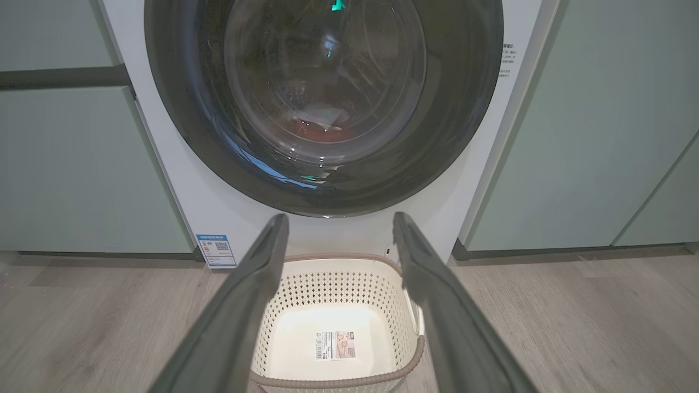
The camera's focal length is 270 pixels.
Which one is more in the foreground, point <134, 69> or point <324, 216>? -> Point <134, 69> sits closer.
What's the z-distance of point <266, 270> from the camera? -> The camera is 8cm from point <266, 270>.
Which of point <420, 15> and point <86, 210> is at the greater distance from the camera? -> Point <86, 210> lies farther out.
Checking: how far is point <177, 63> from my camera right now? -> That's 36cm.
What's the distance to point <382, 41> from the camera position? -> The camera is 39cm from point <382, 41>.
